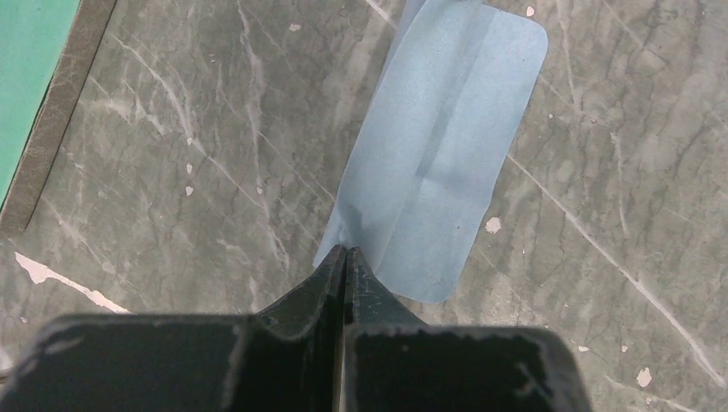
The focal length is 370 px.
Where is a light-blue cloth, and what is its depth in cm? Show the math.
Pixel: (466, 56)
Opposite edges: (365, 120), (498, 169)
Size in pixels = √((498 - 365)² + (169 - 120)²) = 142 px
Physical size ≈ 6.5 cm
Depth = focal length × physical size / size in pixels = 370 × 6.5 / 142 = 16.9 cm
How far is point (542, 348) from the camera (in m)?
0.033
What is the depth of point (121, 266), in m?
0.184
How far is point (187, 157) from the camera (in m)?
0.180
